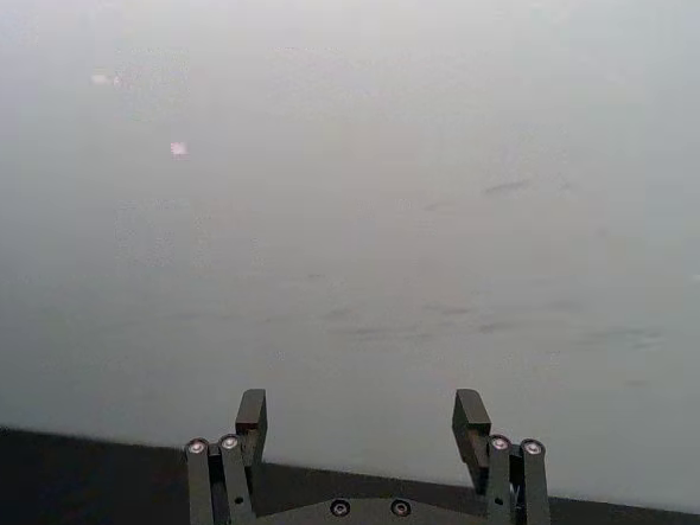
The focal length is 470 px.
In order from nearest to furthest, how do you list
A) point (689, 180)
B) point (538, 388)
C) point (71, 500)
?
point (689, 180) → point (538, 388) → point (71, 500)

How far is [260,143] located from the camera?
43.9cm

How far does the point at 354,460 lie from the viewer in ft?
1.65

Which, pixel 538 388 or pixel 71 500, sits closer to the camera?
pixel 538 388

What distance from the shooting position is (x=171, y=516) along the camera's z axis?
0.47 meters

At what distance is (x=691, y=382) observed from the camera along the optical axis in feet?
1.24

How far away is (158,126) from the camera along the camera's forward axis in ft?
1.54

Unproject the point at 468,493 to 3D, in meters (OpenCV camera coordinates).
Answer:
(0.112, 0.219, 0.445)

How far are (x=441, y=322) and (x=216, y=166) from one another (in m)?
0.27

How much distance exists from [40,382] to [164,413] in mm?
211

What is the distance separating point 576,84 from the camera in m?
0.34

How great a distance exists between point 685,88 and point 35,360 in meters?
0.78

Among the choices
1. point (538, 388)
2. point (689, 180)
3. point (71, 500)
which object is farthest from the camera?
point (71, 500)

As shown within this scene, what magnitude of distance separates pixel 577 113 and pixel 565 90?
19 mm

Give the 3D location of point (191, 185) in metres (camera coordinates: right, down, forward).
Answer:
(-0.163, -0.080, 0.476)

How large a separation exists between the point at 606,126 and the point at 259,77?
0.29 meters

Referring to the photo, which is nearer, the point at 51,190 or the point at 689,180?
the point at 689,180

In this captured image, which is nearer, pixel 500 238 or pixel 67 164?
pixel 500 238

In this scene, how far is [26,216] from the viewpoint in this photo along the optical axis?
0.56 m

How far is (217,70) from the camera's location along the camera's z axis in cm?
43.2

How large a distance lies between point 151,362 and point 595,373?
0.48 metres

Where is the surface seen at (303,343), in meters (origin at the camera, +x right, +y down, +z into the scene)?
(-0.049, 0.083, 0.484)

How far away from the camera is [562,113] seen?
0.35 meters
